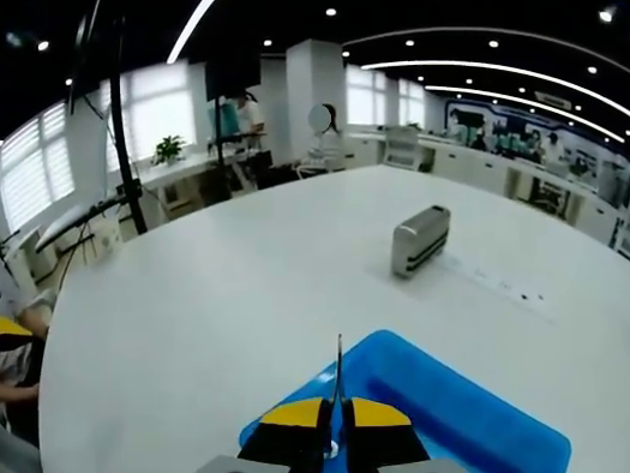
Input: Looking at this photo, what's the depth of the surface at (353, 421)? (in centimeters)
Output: I'd estimate 7.1 cm.
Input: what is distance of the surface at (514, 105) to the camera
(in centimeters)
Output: It's roughly 374.8 cm from the lens.
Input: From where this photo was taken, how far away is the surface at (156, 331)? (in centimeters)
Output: 23.7 cm.
